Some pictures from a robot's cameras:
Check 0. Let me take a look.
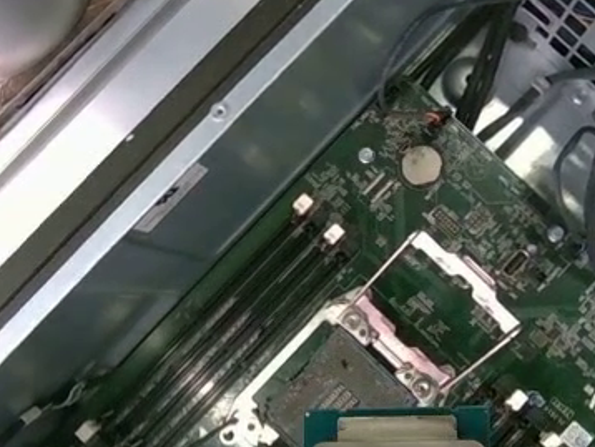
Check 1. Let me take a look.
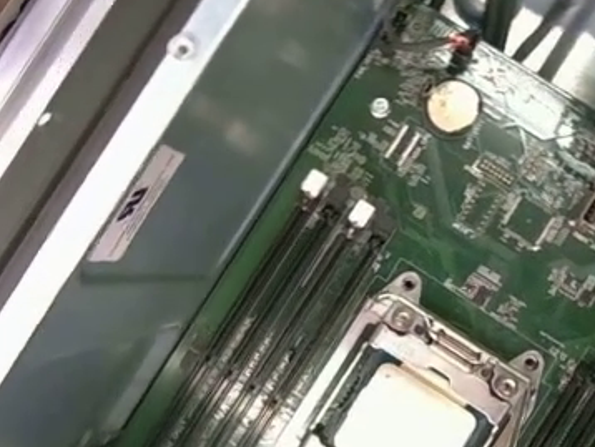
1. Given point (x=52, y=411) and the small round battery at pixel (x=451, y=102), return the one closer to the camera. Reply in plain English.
Point (x=52, y=411) is nearer the lens.
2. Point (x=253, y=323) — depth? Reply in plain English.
I'd estimate 25.4 cm.
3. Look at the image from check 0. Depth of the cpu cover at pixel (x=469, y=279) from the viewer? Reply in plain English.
30.8 cm.
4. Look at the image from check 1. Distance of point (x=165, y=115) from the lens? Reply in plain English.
It's about 11.2 cm away.
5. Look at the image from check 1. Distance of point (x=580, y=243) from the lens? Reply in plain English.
24.5 cm.
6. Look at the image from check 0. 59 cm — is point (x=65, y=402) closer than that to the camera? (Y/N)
Y
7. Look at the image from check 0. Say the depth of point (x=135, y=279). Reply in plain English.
26.2 cm, roughly.
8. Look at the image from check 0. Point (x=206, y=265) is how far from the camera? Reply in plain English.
32.6 cm, roughly.
